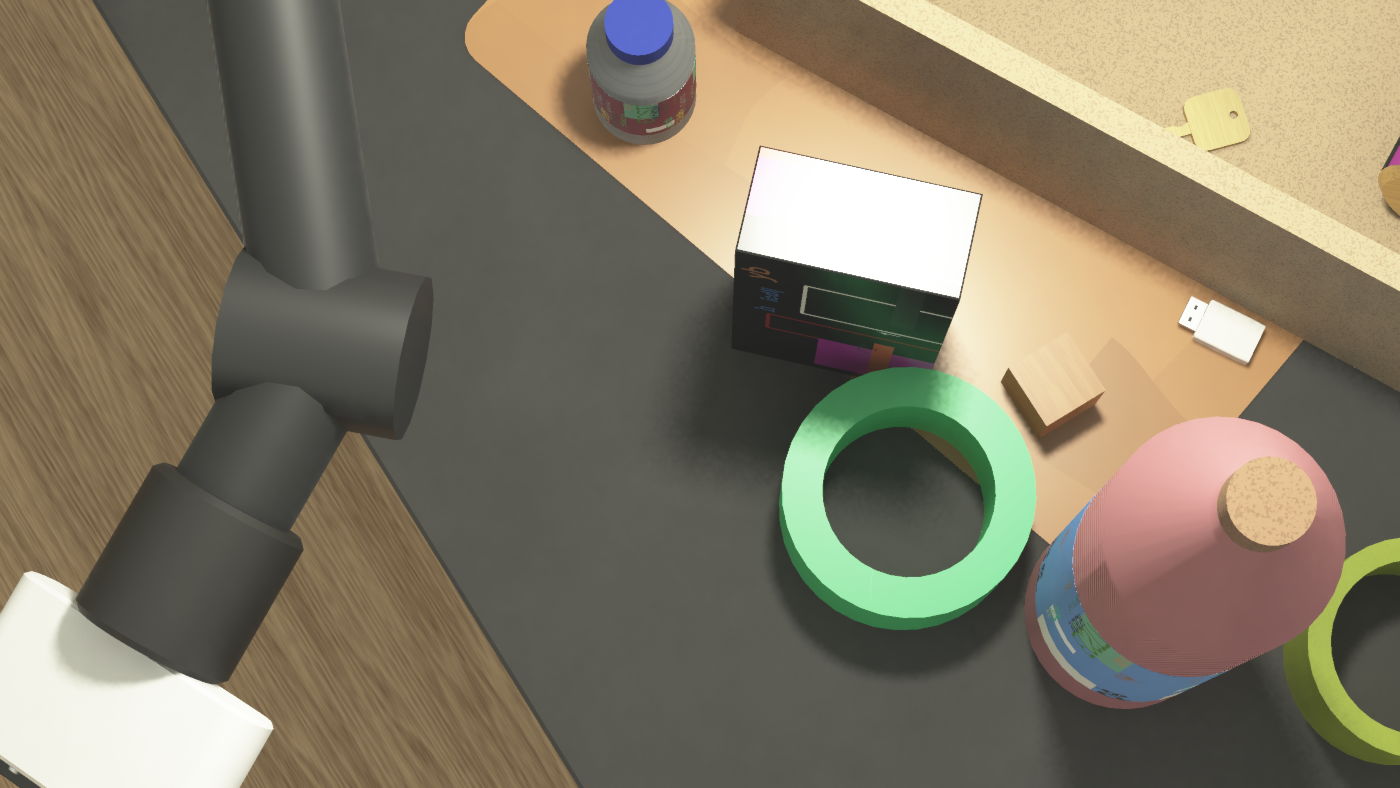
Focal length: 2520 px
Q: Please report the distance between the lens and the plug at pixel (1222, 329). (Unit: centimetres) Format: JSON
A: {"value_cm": 115.7}
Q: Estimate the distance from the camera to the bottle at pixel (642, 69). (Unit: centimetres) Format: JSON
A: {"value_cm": 110.4}
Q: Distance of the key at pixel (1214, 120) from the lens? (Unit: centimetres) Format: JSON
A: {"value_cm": 117.9}
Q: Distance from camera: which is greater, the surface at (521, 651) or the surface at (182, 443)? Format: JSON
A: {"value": "surface at (182, 443)"}
